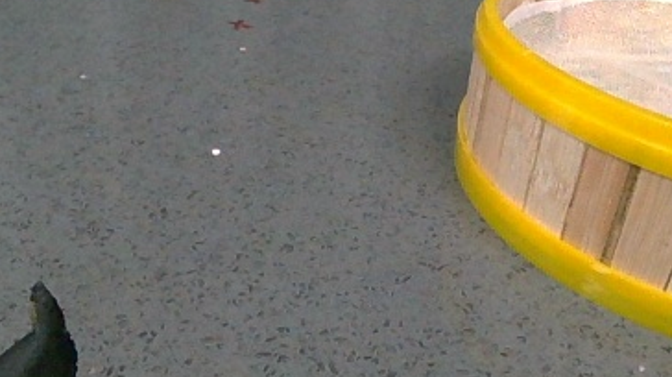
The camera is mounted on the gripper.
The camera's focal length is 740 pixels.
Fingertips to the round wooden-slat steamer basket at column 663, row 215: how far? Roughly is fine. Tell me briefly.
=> Approximately 15cm.
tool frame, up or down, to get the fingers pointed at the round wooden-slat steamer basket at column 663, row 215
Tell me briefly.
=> You'd move down.
